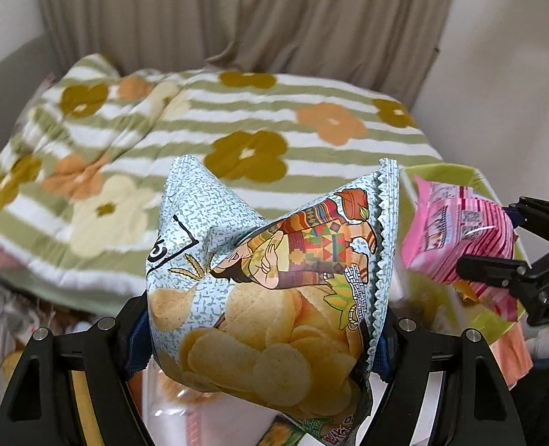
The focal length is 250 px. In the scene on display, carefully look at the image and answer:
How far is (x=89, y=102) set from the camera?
70.9cm

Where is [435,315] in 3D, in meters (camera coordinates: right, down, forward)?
(0.234, 0.137, 0.296)

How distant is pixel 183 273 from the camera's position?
84mm

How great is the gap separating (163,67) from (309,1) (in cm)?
87.7

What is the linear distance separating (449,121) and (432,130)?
0.148m

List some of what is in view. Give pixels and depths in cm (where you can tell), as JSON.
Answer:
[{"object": "bed", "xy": [217, 121], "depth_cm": 85.8}, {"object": "lime-green box", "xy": [454, 174], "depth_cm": 41.2}, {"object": "small dark-green sachet", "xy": [274, 444]}]

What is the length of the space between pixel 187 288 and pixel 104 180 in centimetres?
74.2

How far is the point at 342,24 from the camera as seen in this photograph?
97.7 centimetres

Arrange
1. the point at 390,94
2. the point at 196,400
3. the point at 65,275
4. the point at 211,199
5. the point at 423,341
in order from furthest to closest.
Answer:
the point at 390,94
the point at 65,275
the point at 196,400
the point at 211,199
the point at 423,341

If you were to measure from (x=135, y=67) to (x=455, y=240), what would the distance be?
1.573 meters

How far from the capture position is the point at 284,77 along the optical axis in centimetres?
106.5

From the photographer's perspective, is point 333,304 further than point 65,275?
No

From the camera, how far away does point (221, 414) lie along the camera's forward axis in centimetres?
25.1

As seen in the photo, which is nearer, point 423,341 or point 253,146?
point 423,341

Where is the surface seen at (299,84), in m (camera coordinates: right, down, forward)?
(0.127, -0.645, 1.052)

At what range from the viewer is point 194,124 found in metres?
0.828

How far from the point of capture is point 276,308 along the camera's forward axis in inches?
2.95

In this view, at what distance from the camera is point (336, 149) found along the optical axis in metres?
0.859
